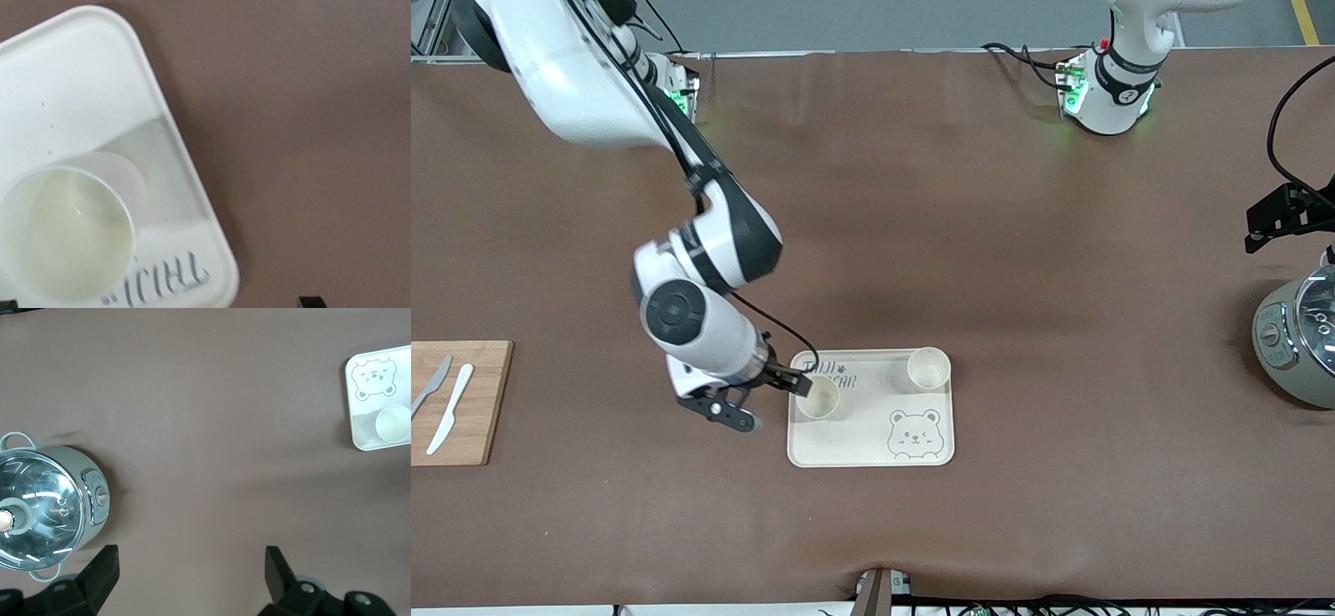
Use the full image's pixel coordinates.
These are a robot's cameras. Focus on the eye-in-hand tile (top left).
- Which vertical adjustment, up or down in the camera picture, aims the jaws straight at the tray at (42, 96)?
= up
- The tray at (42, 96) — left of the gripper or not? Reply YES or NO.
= YES.
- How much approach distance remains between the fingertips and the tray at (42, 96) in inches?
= 6.1
